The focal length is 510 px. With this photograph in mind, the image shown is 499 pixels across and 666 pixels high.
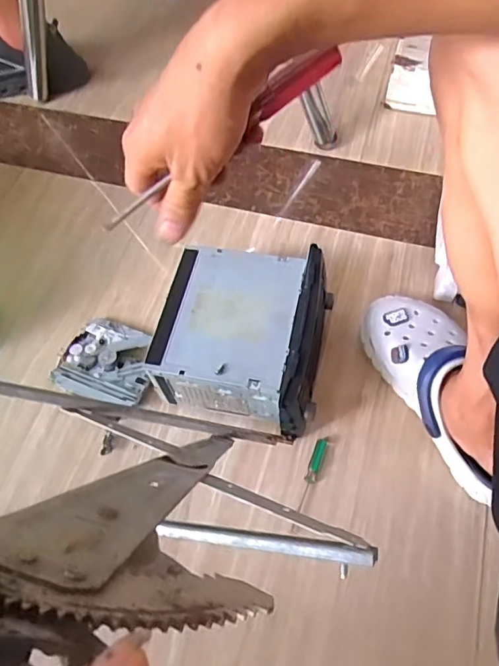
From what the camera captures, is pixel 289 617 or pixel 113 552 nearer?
pixel 113 552

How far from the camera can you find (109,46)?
3.164 ft

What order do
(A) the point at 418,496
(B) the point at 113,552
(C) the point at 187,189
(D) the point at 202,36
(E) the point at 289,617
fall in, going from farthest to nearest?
(A) the point at 418,496, (E) the point at 289,617, (C) the point at 187,189, (D) the point at 202,36, (B) the point at 113,552

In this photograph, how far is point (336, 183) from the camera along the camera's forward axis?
792 millimetres

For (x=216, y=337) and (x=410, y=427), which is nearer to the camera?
(x=216, y=337)

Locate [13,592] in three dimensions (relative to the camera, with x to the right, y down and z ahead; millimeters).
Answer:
(-83, 91, 180)

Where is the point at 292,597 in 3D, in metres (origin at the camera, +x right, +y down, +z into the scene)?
(0.045, 0.277, 0.538)

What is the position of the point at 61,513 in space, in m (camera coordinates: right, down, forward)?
(-0.094, 0.090, 0.256)

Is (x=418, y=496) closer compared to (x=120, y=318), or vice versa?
(x=418, y=496)

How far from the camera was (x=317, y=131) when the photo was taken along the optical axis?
2.637 feet

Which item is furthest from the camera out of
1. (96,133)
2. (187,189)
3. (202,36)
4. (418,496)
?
(96,133)

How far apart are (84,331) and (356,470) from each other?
1.276 ft

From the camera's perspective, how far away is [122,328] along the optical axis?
0.683m

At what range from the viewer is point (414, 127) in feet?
2.803

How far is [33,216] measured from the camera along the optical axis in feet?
2.618

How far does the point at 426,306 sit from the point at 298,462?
0.247m

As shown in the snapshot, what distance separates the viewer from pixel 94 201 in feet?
2.551

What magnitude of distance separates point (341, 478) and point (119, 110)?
70.2 cm

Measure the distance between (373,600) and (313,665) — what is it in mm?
88

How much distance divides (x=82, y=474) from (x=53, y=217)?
402 millimetres

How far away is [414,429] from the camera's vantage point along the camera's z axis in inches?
24.48

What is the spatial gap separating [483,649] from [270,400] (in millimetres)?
322

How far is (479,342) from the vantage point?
0.473 metres
